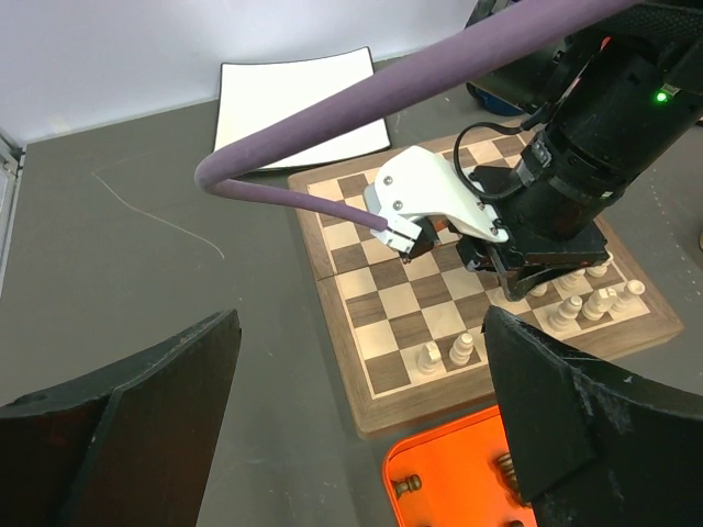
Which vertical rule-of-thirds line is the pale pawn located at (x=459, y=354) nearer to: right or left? right
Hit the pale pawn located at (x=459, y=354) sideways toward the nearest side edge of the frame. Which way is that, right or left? right
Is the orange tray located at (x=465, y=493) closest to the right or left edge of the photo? right
